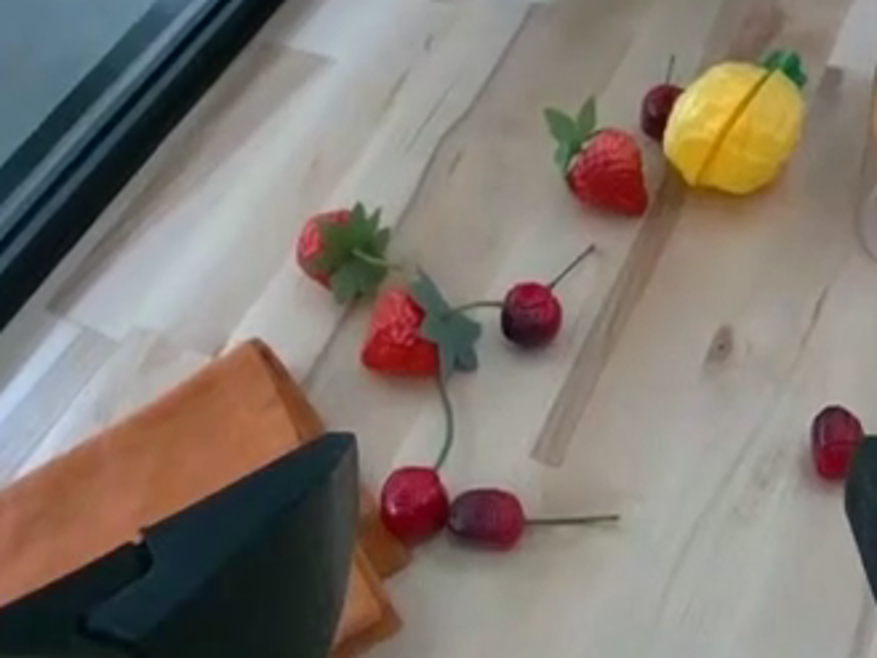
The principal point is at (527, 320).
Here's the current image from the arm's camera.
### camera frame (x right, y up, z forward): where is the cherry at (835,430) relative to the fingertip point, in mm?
(91, -17, 172)

